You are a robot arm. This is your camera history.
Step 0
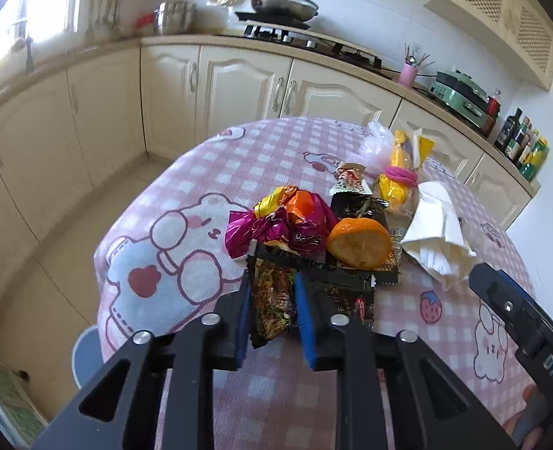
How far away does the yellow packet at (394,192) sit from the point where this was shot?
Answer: 18.3 cm
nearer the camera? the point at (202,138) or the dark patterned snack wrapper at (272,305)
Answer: the dark patterned snack wrapper at (272,305)
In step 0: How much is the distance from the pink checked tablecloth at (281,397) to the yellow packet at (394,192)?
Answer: 17.9 cm
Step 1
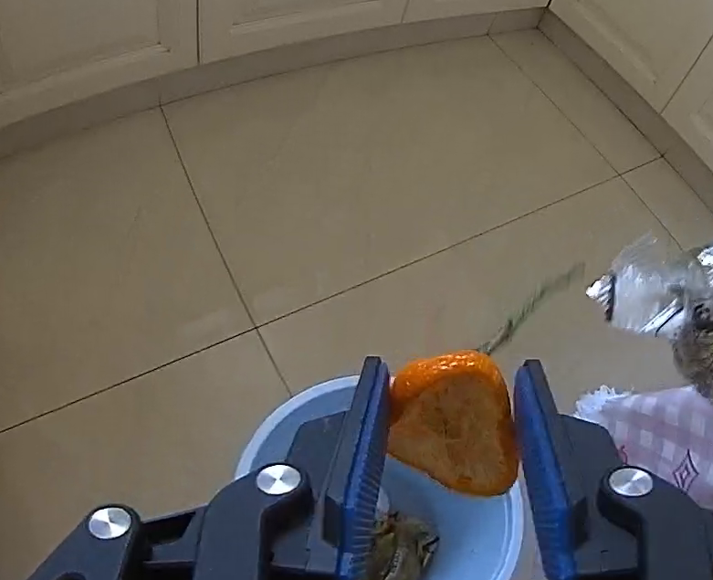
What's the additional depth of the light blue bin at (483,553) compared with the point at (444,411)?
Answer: 36.0 cm
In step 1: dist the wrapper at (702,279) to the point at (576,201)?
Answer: 91.6 cm
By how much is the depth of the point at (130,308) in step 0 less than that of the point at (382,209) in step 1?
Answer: 80.7 cm
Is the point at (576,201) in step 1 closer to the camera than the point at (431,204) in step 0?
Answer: no
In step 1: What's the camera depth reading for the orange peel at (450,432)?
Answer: 10.7 cm
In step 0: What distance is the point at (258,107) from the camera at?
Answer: 81.7 cm
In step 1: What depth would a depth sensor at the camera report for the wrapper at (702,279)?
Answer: 13.6 cm
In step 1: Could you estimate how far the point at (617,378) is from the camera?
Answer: 81.0 cm
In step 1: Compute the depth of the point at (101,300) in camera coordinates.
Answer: 76.1 cm
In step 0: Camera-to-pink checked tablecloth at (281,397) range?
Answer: 8.9 cm
